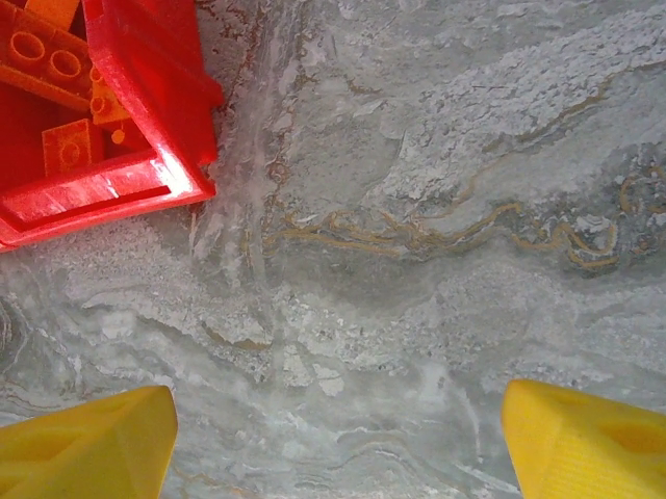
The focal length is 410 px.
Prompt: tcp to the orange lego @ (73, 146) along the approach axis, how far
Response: 14.9 cm

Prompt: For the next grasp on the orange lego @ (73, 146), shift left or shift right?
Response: left

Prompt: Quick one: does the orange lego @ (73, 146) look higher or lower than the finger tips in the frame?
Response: higher

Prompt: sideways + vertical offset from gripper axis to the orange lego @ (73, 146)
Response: 14.0 cm to the left and 3.1 cm up

